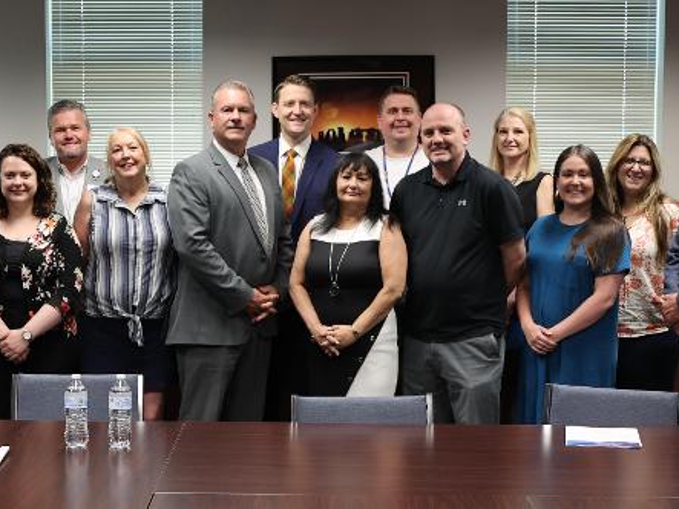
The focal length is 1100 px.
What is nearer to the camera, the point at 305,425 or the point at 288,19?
the point at 305,425

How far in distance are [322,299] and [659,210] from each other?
1641 millimetres

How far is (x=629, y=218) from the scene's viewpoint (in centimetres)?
516

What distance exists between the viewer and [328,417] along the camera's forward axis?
3753mm

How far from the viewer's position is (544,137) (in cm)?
777

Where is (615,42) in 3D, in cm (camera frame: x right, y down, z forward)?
(192, -148, 777)

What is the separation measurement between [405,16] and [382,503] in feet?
17.4

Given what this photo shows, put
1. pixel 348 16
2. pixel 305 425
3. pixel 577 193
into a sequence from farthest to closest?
1. pixel 348 16
2. pixel 577 193
3. pixel 305 425

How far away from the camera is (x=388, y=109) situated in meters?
5.24

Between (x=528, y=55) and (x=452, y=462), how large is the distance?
16.7ft

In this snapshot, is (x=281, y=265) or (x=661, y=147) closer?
(x=281, y=265)

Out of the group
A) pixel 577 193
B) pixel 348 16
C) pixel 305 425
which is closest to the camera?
pixel 305 425

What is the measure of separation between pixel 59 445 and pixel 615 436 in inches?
66.0

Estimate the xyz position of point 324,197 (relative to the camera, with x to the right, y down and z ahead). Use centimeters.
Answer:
(-7, -25, 485)

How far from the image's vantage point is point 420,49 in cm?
750

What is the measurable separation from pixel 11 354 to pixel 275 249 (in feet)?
4.04

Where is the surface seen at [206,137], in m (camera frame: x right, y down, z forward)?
(-0.93, -0.82, 7.67)

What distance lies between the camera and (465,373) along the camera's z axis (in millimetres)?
4598

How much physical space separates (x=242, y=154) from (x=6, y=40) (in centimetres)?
330

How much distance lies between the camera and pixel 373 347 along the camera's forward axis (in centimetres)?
468

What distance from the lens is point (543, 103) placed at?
7.73m

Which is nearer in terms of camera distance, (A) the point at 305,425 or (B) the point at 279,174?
(A) the point at 305,425

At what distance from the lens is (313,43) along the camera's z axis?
24.6 feet
